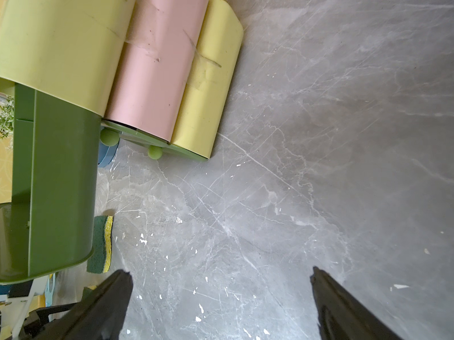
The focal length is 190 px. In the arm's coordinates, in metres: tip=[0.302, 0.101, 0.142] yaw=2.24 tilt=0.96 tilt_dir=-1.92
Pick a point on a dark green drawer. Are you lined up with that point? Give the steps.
Dark green drawer: at (54, 188)
Spot straight below the gripper: (295, 259)
Offset right in the picture ≈ -0.126 m
Offset up in the picture ≈ 0.051 m
Picture right, in the arm's axes = (cos(yaw), sin(yaw)) = (cos(2.24), sin(2.24)) = (-0.620, 0.784)
Picture up, in the arm's axes = (-sin(yaw), cos(yaw)) = (-0.784, -0.620)
Move = offset right × picture right + offset up × picture up = -0.126 × (-0.620, 0.784) + 0.051 × (-0.784, -0.620) = (0.038, -0.130) m
Target = tip + move = (0.302, 0.101) + (0.038, -0.130) = (0.340, -0.029) m
Length of the move = √(0.038² + (-0.130)²) = 0.135 m
Lined up (within 0.02 m)? 0.135 ≥ 0.02, so no
